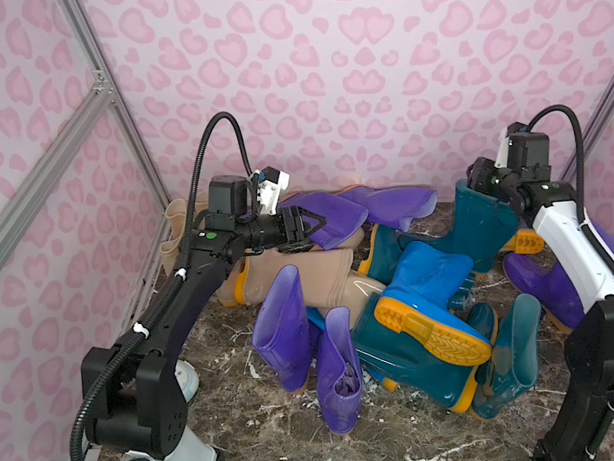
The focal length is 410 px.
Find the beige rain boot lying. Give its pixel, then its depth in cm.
(329, 279), 94.4 cm
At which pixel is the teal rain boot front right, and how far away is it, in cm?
(516, 344), 65.3 cm
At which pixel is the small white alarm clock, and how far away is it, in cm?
(186, 375), 86.9 cm
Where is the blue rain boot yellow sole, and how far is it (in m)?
(422, 277), 0.924 m
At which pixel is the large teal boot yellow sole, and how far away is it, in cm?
(447, 380), 81.7 cm
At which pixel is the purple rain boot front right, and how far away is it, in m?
(338, 354), 0.652 m
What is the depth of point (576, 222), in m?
0.590
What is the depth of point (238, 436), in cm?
82.3
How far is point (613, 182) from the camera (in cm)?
103.3
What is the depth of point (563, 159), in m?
1.158
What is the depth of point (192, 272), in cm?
56.2
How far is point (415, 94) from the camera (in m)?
1.009
